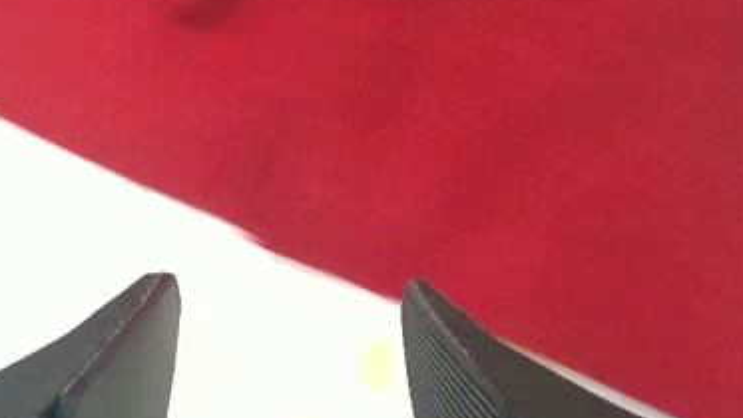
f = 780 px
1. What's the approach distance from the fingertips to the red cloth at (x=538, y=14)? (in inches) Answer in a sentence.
The forward distance from the fingertips along the tool axis to the red cloth at (x=538, y=14) is 4.0 inches.
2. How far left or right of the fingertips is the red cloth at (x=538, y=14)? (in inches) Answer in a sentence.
The side-to-side move that centers the gripper on the red cloth at (x=538, y=14) is 2.8 inches right.
